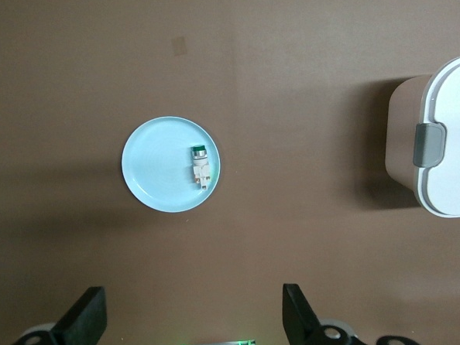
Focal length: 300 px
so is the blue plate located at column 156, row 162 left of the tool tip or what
yes
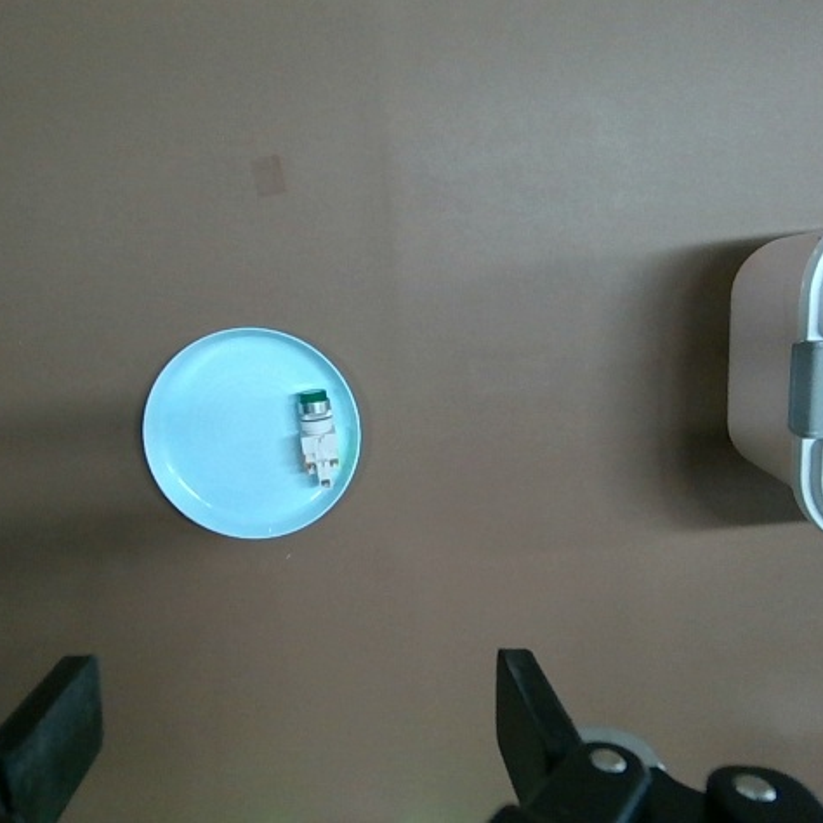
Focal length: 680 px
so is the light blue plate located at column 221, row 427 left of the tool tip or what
yes
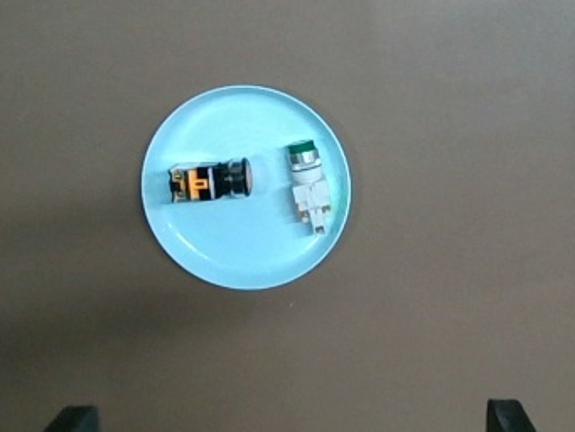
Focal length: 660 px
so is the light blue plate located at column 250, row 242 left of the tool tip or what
yes
